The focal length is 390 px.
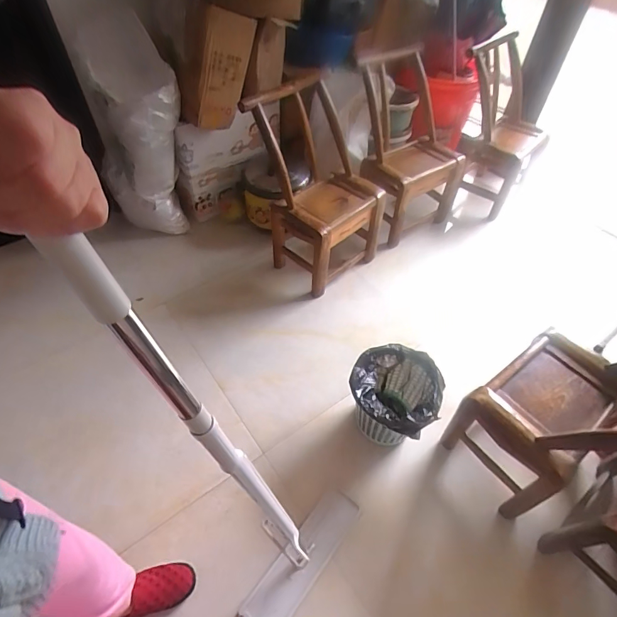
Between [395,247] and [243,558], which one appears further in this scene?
[395,247]

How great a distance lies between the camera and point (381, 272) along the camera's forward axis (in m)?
1.673

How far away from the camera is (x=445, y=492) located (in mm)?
1155

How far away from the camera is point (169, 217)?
1708 millimetres

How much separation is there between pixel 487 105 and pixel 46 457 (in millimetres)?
2020

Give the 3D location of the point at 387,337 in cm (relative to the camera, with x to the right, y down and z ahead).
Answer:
(30.4, 10.9, 150.3)

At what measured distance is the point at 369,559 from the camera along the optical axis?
3.384ft

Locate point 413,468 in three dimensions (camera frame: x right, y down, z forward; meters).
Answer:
(0.319, 0.484, 1.189)

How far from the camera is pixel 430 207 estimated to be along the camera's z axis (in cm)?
173.4

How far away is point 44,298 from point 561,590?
5.995 feet

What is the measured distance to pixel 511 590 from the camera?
3.250 ft

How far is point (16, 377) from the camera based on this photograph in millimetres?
1394

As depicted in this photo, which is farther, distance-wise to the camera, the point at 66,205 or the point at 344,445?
the point at 344,445

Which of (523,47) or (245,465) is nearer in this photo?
(245,465)

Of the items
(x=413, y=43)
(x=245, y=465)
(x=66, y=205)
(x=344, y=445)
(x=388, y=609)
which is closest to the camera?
(x=66, y=205)

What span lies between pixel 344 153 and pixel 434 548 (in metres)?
1.303

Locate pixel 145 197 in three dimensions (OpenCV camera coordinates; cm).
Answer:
(-68.3, -46.5, 164.7)

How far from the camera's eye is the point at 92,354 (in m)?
1.396

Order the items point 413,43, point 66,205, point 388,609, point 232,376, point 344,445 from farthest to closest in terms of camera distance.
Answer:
point 413,43, point 232,376, point 344,445, point 388,609, point 66,205

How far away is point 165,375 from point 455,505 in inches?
42.19

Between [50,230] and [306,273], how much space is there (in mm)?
1423

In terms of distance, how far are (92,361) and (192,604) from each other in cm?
83.2

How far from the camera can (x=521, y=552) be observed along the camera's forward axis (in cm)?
104.1
